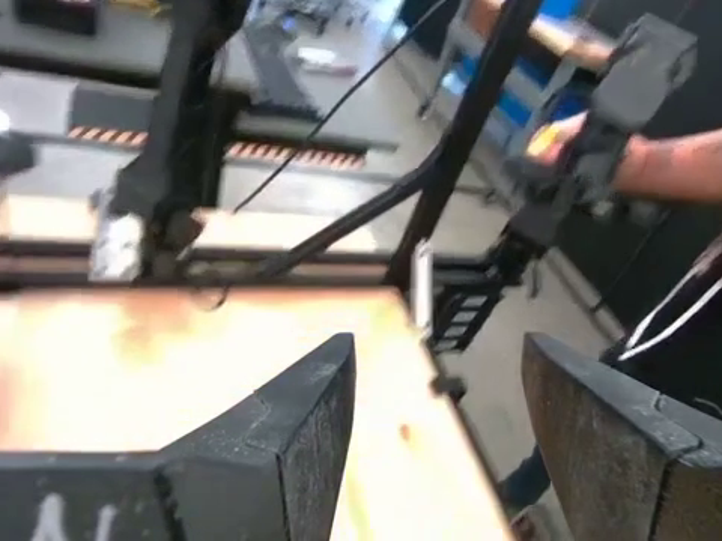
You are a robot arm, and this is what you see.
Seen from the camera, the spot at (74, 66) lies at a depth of 33.4 inches.
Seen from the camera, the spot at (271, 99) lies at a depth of 42.2 inches.
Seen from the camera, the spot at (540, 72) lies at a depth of 109.0 inches.
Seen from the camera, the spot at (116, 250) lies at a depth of 27.1 inches.
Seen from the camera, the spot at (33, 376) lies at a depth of 21.7 inches.
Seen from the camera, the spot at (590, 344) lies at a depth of 92.2 inches.
